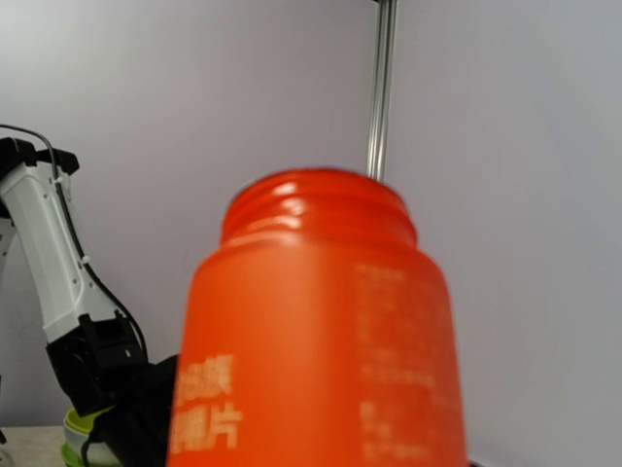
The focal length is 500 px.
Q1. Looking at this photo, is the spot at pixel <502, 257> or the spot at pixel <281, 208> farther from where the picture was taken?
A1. the spot at pixel <502, 257>

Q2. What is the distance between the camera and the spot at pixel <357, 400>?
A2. 2.5 inches

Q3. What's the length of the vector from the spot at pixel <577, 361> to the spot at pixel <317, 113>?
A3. 27.4 inches

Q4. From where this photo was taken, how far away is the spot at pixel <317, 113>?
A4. 41.1 inches

